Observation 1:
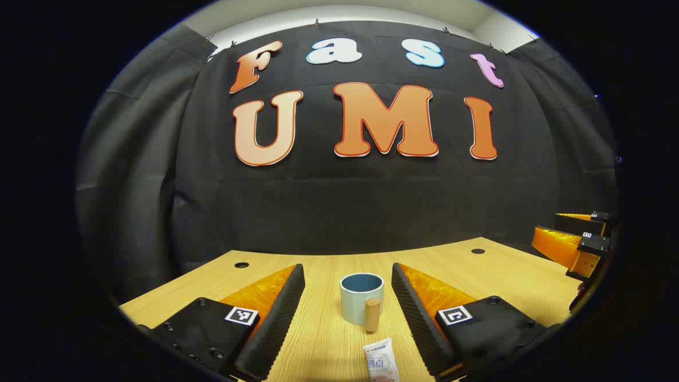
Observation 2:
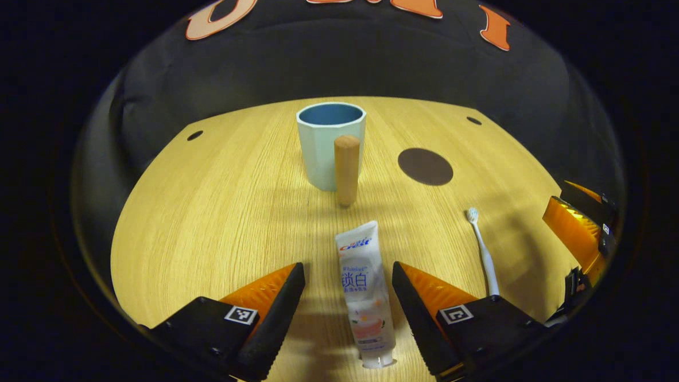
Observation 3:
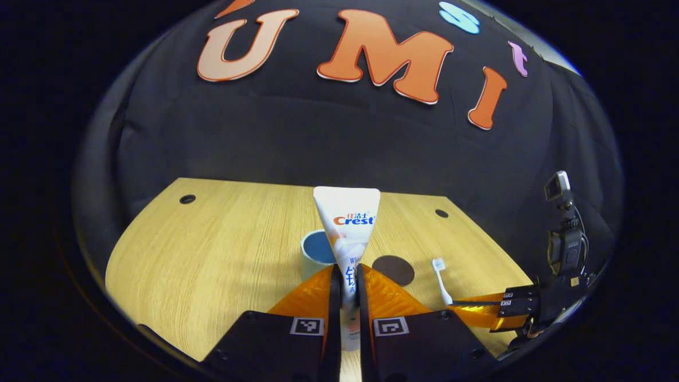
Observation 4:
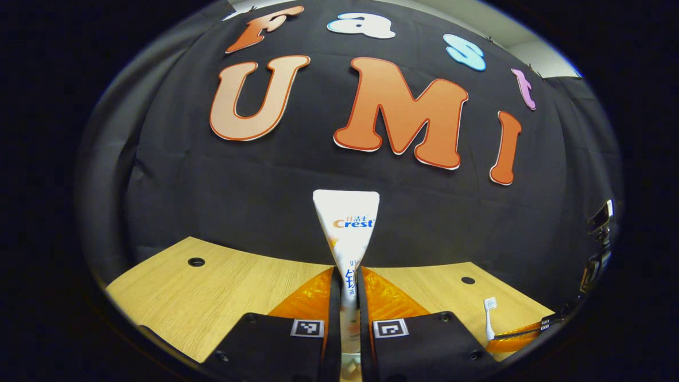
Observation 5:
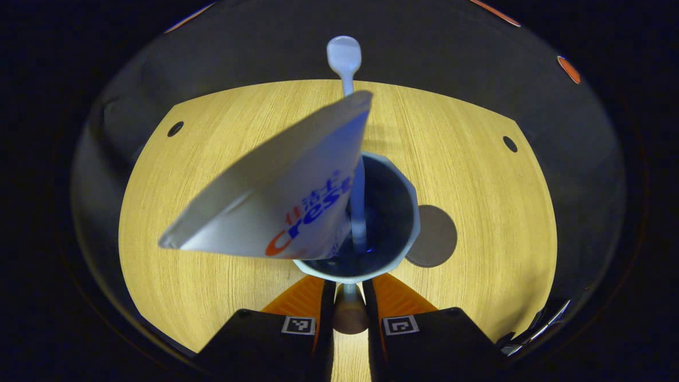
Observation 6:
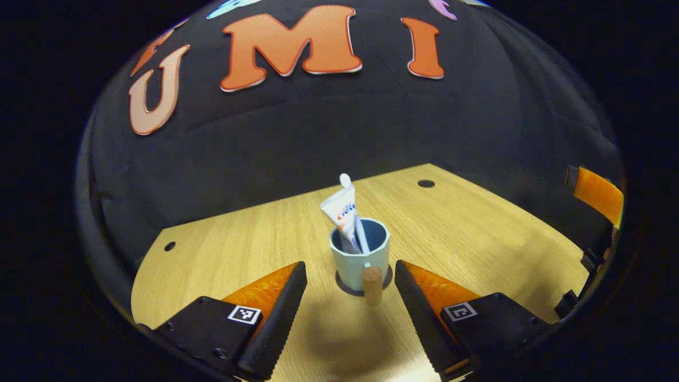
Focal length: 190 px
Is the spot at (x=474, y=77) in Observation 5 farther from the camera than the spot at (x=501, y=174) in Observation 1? no
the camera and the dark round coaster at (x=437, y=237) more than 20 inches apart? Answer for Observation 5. no
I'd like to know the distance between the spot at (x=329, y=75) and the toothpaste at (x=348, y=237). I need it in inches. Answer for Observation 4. 21.6 inches
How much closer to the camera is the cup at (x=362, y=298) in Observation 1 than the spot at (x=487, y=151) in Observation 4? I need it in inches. 9.6 inches
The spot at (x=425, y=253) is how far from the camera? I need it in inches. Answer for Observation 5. 12.0 inches
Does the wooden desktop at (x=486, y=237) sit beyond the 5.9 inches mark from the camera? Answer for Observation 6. yes
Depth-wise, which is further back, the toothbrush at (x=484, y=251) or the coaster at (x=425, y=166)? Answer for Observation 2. the coaster
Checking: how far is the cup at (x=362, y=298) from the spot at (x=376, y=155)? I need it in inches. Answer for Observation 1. 21.3 inches
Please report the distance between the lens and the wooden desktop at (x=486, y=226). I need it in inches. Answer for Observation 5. 12.7 inches
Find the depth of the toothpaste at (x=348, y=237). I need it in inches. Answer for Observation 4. 4.9 inches
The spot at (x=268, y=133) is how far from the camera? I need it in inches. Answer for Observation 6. 14.3 inches
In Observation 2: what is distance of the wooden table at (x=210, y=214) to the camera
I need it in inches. 8.1 inches
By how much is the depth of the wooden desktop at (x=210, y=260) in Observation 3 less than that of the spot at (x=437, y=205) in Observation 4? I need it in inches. 9.7 inches
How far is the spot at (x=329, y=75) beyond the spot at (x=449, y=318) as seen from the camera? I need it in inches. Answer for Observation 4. 15.7 inches
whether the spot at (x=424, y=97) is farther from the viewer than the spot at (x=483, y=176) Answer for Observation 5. yes
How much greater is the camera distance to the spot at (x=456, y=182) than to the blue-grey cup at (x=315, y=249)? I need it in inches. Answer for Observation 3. 16.0 inches
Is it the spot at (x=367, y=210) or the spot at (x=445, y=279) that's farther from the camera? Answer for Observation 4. the spot at (x=445, y=279)
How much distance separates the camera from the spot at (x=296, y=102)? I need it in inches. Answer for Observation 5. 17.3 inches
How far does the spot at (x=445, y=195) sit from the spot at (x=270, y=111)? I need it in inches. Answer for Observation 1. 32.4 inches
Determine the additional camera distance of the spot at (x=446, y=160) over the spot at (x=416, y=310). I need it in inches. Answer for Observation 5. 12.6 inches
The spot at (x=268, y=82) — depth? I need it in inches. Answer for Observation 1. 27.3 inches
